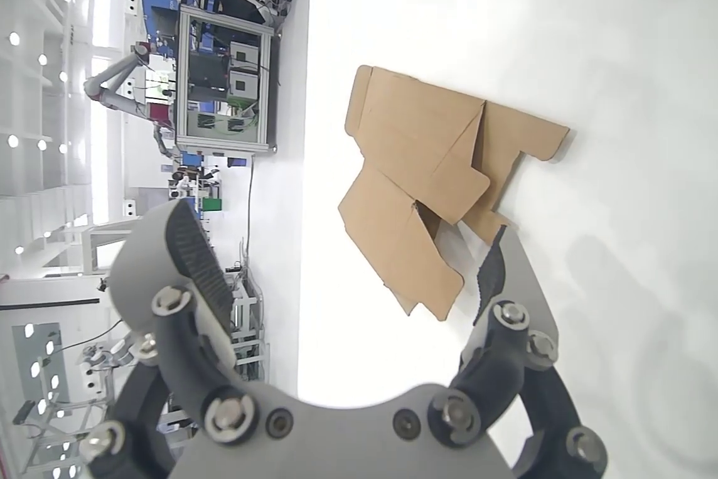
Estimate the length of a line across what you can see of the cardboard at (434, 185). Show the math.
Real size ~ 15.5 cm
Endpoints: (398, 300), (464, 94)
Apparent size = sqrt((464 - 398)**2 + (300 - 94)**2) = 216 px
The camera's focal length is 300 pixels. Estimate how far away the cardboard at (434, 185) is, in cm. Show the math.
Depth = focal length * real size / apparent size = 300 * 15.5 / 216 = 21.5 cm
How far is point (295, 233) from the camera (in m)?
2.52
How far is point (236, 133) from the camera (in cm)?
291.2
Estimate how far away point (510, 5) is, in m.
0.18
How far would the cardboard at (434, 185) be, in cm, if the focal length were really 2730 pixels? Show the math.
Depth = focal length * real size / apparent size = 2730 * 15.5 / 216 = 195.9 cm
